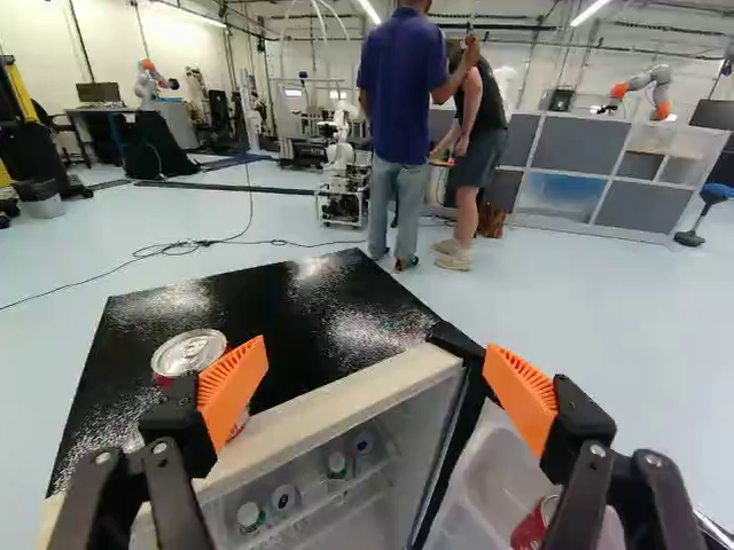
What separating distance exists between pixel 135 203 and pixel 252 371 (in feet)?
14.522

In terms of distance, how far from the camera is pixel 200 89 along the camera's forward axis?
6430 mm

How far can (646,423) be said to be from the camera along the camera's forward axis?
119.9 centimetres

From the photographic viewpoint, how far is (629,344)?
163.7cm

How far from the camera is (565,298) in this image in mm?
2040

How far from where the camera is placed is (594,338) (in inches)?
65.57

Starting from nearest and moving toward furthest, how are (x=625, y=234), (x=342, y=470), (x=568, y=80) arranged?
1. (x=342, y=470)
2. (x=625, y=234)
3. (x=568, y=80)

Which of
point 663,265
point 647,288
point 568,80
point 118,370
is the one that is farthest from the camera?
point 568,80

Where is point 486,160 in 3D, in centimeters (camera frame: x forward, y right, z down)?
(206.8, 82.3, -96.5)

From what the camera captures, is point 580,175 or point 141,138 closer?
point 580,175

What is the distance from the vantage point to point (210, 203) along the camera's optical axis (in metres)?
3.459

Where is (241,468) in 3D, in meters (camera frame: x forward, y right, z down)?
(0.250, -0.125, 0.165)

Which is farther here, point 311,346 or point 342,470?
point 342,470

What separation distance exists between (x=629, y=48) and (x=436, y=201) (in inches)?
256.84

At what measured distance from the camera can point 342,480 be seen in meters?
0.646

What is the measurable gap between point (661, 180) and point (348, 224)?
3.376m

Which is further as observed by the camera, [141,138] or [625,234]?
[141,138]

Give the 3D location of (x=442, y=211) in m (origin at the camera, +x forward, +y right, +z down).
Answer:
(3.533, 0.827, -0.992)

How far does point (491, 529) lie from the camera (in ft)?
1.137

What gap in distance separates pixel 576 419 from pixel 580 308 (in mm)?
2267

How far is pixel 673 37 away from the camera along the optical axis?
523.3 centimetres

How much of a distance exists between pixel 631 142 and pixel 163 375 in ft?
13.407

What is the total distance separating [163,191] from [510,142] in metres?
4.489
